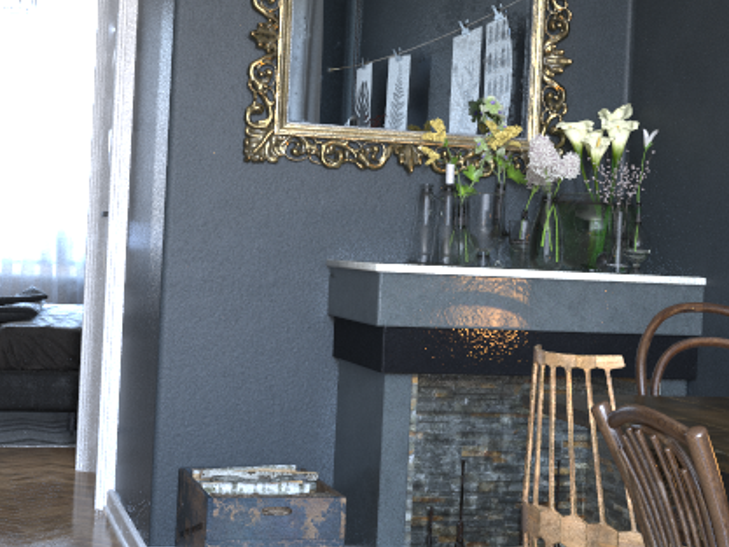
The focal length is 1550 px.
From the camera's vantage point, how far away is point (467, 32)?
4.91 metres

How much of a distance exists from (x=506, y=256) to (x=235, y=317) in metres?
0.90

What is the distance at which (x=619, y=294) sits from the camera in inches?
175

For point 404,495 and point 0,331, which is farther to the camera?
point 0,331

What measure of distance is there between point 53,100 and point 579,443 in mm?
6044

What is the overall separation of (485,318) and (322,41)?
1.07 metres

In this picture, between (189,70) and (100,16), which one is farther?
(100,16)

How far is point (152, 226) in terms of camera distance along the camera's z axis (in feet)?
16.4

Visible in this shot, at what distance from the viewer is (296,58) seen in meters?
4.77

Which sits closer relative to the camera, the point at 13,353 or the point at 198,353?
the point at 198,353

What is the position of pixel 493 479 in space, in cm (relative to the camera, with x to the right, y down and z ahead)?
(41, 66, 495)

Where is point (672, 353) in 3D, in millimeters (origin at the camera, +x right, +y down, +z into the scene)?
(713, 186, 3560)

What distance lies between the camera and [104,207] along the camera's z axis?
263 inches

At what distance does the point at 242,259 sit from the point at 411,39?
873 millimetres

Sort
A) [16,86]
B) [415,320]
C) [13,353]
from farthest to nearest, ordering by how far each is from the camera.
[16,86] → [13,353] → [415,320]

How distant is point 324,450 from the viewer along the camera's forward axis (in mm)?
4854

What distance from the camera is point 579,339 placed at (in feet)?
14.5

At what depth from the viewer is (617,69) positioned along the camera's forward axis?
5063 millimetres

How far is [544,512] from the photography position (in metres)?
2.70

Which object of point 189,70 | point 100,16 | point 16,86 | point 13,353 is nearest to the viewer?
point 189,70

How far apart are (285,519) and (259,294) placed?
0.83m

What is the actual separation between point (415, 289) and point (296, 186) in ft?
2.31

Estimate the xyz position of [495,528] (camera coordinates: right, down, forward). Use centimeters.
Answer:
(42, 82, 495)
